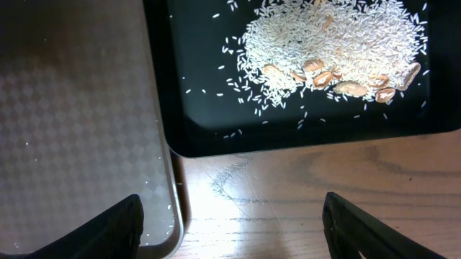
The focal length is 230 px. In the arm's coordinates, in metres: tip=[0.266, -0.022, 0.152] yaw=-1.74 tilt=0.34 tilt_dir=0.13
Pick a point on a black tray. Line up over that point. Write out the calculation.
Black tray: at (202, 117)
Where the gripper would land: (243, 148)
Gap right in the picture ≈ -0.046 m
Gap up in the picture ≈ 0.031 m
Picture right, in the arm's axes = (cos(yaw), sin(yaw)) = (cos(-1.74), sin(-1.74)) = (-0.168, -0.986)
Picture up, in the arm's axes = (-sin(yaw), cos(yaw)) = (0.986, -0.168)
Move = gap right × picture right + gap up × picture up = -0.046 × (-0.168, -0.986) + 0.031 × (0.986, -0.168) = (0.038, 0.040) m
New position = tip + move = (0.266, -0.022) + (0.038, 0.040) = (0.304, 0.018) m
Distance to move = √(0.038² + 0.040²) = 0.055 m
Lined up before the move (within 0.02 m)? 0.055 ≥ 0.02, so no
